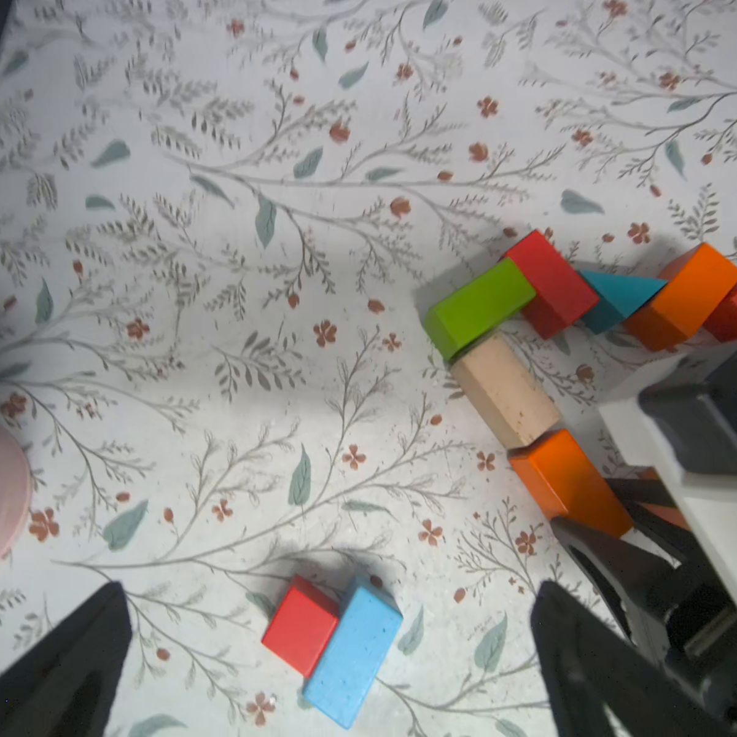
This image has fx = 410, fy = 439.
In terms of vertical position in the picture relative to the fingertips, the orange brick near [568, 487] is further up.
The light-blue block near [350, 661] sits 8in from the camera.
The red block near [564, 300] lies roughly 9in from the fingertips.
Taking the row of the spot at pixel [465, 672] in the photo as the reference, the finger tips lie above it.
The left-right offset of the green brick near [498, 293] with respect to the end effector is 4in to the right.
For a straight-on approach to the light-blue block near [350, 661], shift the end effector 0in to the right and 5in down.
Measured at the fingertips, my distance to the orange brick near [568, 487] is 7in.
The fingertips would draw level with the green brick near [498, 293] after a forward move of 7in.
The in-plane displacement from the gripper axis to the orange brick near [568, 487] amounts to 5in to the right and 3in down.
